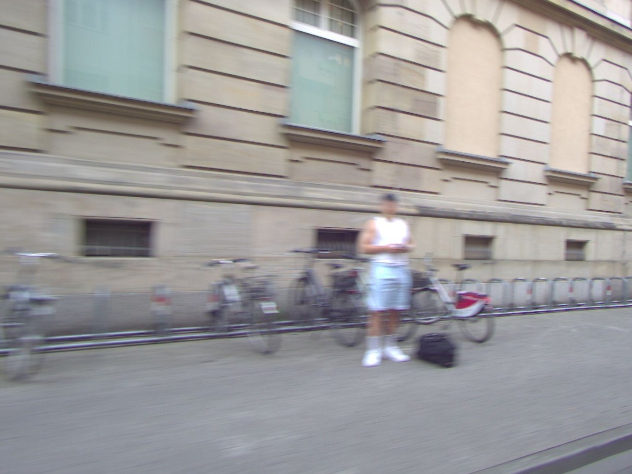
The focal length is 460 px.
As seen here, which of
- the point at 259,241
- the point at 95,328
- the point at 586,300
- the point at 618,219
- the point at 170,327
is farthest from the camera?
the point at 618,219

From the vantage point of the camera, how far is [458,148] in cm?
947

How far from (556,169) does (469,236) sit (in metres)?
3.17

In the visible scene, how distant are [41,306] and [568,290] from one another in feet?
30.9

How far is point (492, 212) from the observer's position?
9.63 m

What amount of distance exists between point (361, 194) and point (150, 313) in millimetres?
3929

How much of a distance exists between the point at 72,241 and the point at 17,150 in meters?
1.21

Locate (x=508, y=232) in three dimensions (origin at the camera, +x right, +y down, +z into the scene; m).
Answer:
(4.14, -0.11, 9.75)

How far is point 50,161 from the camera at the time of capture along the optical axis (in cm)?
592

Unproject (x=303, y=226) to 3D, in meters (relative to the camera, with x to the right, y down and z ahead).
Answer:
(-0.20, -0.15, 7.36)

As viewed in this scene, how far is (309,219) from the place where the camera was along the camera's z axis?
7.44 metres

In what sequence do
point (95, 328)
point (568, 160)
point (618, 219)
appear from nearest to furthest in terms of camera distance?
point (95, 328) → point (568, 160) → point (618, 219)

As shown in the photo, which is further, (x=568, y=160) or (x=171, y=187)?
(x=568, y=160)

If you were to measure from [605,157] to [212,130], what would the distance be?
10450mm

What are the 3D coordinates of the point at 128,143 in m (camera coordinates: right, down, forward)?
(-2.54, -1.22, 6.41)

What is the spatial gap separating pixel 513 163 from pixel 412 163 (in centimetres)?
290

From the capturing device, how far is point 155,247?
6327 millimetres

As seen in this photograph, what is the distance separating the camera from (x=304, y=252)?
730 cm

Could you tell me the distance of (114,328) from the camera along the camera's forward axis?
601 cm

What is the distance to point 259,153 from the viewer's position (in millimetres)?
7294

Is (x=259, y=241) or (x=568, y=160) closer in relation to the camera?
(x=259, y=241)

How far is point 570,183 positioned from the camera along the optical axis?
11243 mm

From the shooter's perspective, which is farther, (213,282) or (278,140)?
(278,140)
